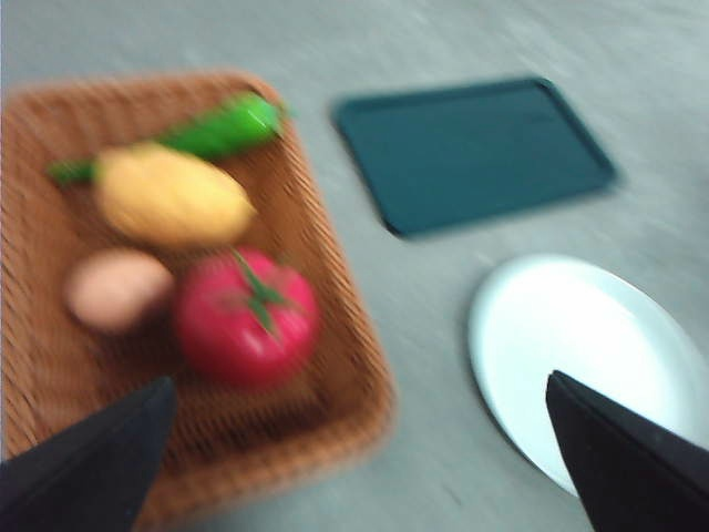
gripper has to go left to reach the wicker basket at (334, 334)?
Yes
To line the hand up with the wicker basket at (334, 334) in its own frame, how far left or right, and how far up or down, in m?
0.020 m left; 0.083 m down
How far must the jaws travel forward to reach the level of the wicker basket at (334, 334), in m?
0.182 m
